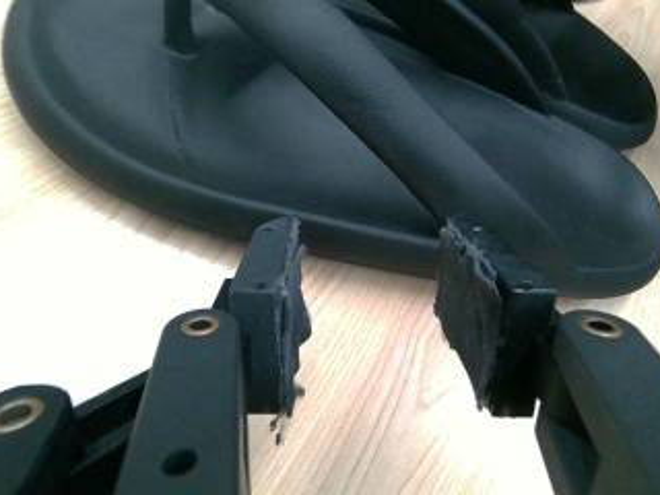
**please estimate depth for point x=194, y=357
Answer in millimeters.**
65 mm

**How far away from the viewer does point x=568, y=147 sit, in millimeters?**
207 mm

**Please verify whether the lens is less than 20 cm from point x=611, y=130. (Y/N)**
N

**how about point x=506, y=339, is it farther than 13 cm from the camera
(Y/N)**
N

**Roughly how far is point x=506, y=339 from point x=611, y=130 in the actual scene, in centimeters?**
22.6 cm

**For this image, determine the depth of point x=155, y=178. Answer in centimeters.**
14.7 cm

